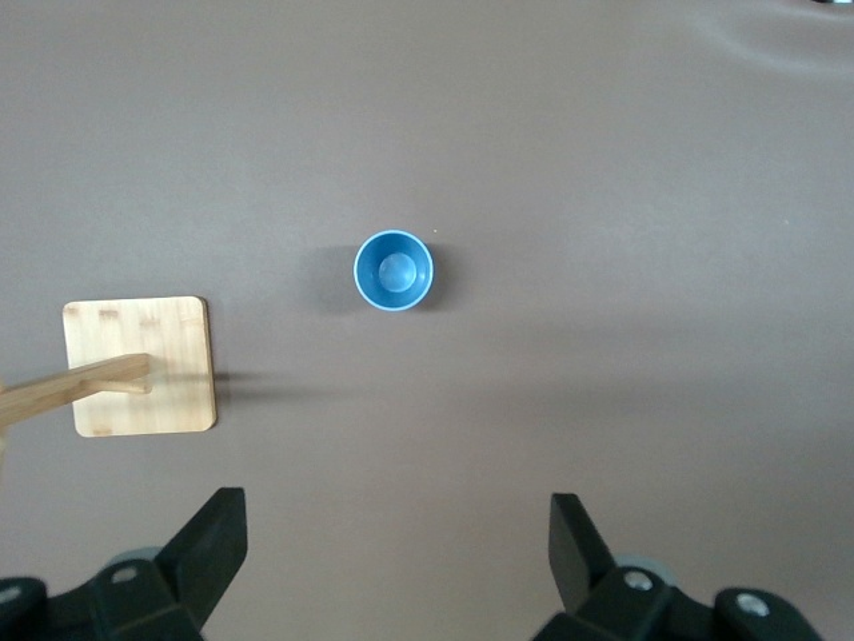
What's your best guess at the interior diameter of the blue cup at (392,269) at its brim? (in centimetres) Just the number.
7.7

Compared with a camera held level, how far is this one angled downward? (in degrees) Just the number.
85

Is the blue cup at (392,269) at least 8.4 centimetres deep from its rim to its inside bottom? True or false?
false

